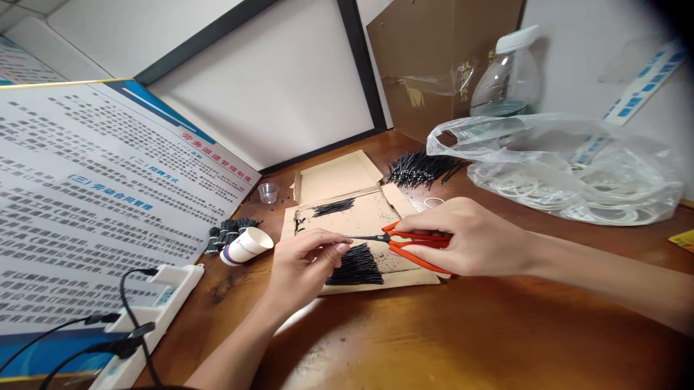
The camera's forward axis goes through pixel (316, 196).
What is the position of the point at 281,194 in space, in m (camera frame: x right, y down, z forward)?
(-0.106, -0.010, 0.531)

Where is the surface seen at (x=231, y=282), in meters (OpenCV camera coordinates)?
(-0.164, 0.219, 0.338)

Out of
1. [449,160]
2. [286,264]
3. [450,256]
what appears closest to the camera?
[450,256]

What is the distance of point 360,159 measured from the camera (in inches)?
20.21

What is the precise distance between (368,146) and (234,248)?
61.3cm

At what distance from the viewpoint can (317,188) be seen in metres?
0.475

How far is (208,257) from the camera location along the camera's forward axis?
44.1 centimetres

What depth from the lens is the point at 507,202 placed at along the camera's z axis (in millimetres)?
264

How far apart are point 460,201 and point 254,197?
1.857ft

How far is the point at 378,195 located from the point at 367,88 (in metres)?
0.459

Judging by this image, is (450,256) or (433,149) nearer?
(450,256)

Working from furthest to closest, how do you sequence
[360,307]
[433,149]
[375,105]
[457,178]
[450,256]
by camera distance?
[375,105]
[457,178]
[433,149]
[360,307]
[450,256]

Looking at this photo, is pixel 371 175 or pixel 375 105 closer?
pixel 371 175

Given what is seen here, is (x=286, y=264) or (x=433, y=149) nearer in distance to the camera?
(x=286, y=264)

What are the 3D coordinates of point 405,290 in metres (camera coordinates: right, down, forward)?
(0.110, 0.154, 0.218)

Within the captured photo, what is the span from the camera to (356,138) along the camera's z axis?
65.4 cm

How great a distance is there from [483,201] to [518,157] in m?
0.096

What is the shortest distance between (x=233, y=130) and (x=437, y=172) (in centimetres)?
64.4

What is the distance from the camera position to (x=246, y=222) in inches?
17.36

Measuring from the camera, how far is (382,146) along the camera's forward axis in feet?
2.163

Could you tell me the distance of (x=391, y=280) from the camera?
22.6 centimetres

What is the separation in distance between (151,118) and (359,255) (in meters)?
0.672

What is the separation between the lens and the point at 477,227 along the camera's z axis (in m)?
0.130
